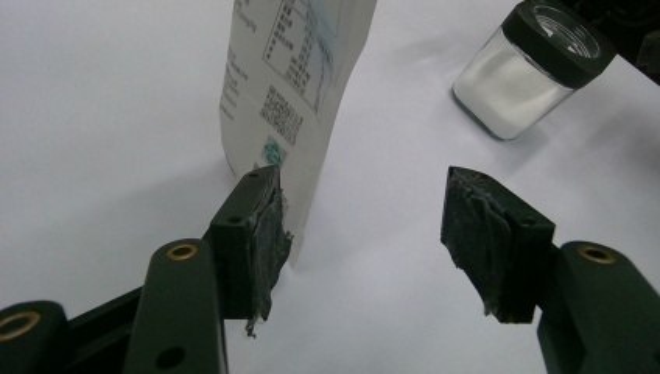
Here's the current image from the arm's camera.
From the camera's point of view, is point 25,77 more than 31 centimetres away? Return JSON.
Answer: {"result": false}
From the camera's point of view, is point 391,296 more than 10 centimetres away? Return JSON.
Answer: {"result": true}
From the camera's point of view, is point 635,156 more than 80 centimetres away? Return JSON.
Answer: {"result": false}
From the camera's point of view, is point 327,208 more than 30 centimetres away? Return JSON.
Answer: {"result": false}
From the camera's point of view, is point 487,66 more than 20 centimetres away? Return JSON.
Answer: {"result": true}
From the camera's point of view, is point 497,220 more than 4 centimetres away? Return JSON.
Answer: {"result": true}
